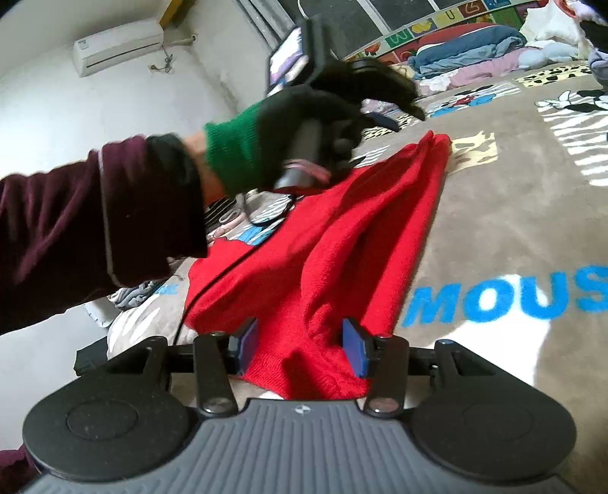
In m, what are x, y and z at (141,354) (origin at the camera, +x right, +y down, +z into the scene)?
(-0.049, 0.030, 0.074)

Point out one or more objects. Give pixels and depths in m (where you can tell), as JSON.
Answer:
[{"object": "red garment", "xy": [361, 228]}, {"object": "white wall air conditioner", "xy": [118, 46], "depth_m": 1.384}, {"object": "dark maroon sleeve", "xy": [84, 213]}]

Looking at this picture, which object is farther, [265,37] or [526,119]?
[265,37]

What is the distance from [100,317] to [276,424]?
1.677m

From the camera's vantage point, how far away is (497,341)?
9.9cm

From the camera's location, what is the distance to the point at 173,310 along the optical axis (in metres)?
0.400

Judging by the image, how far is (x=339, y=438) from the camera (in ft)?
0.150

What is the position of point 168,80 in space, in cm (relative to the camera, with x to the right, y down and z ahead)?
(-107.8, -145.7, 181.8)

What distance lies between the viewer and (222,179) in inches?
7.83

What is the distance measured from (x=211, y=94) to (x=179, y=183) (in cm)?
240.9

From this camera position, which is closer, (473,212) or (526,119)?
(473,212)

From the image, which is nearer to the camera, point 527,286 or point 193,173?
point 527,286

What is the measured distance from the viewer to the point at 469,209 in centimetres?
19.2

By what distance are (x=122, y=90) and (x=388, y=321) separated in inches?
94.05

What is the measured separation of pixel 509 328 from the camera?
100mm

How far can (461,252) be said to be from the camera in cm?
16.2

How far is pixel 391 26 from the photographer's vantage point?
3.942 feet

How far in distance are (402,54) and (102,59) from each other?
6.995ft
